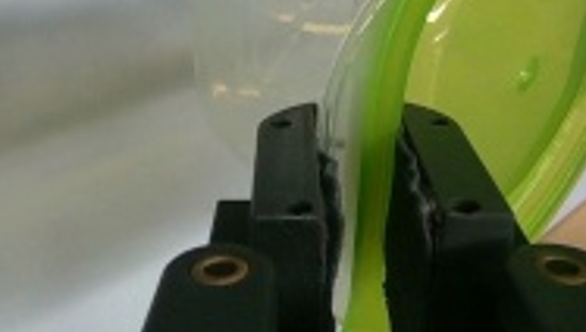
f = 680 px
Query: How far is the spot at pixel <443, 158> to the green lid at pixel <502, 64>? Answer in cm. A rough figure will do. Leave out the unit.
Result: 7
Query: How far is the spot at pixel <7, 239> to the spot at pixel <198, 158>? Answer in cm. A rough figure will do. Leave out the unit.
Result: 8
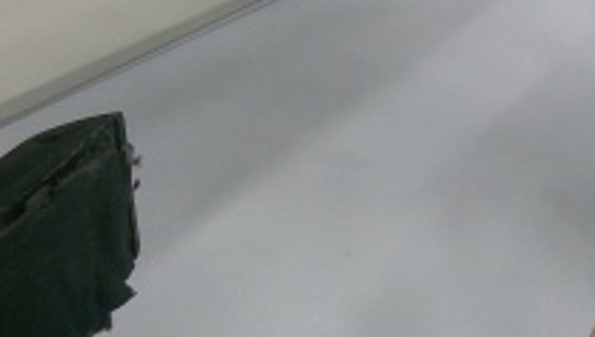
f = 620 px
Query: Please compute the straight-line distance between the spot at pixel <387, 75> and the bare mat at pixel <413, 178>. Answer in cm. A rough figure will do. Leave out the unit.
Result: 7
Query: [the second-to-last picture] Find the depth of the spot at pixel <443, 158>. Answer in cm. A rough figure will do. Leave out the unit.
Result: 9
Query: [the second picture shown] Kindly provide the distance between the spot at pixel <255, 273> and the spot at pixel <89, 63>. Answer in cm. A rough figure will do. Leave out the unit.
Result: 11
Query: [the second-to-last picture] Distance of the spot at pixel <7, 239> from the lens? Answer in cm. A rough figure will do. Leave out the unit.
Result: 22
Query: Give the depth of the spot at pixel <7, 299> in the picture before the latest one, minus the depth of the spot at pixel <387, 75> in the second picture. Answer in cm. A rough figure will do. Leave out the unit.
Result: -10
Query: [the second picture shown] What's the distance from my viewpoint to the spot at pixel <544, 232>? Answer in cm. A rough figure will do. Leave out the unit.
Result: 26
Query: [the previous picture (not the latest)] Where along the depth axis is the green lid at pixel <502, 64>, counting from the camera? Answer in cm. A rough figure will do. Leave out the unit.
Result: 15
